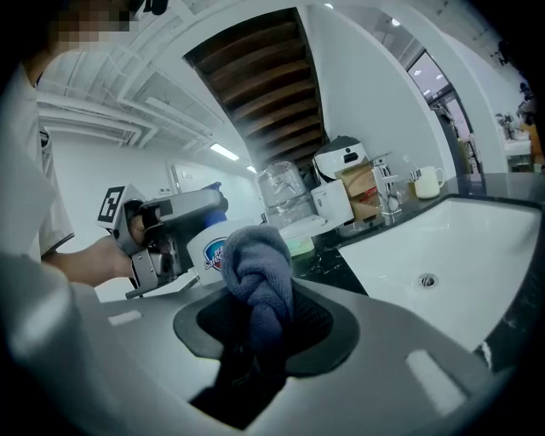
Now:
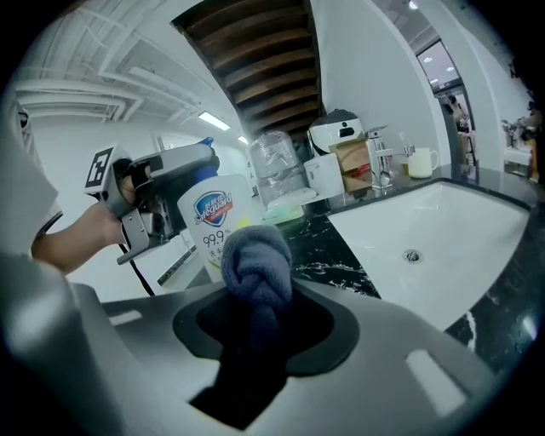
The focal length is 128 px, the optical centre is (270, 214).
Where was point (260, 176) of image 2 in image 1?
[268, 205]
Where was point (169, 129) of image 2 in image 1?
[183, 158]
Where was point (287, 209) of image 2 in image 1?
[297, 243]
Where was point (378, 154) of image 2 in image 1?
[385, 181]
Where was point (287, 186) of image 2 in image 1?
[295, 214]
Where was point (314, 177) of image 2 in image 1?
[322, 204]
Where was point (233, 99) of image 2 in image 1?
[242, 131]
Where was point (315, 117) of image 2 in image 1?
[319, 145]
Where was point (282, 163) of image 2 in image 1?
[289, 191]
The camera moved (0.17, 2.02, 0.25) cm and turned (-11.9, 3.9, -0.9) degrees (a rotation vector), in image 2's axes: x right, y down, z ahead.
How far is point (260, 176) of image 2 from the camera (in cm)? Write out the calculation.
Same point in image 1: (268, 205)
Lens distortion: small
Corrected for the turn = (268, 205) rotated by (11.9, -3.9, 0.9) degrees = (259, 177)
Disparity in x = 259 − 260 = -1 px, too small to triangulate
Estimated depth ≈ 140.7 cm
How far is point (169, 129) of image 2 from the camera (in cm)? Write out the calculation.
Same point in image 1: (183, 158)
Lens distortion: too large to triangulate
Estimated depth ≈ 170.3 cm
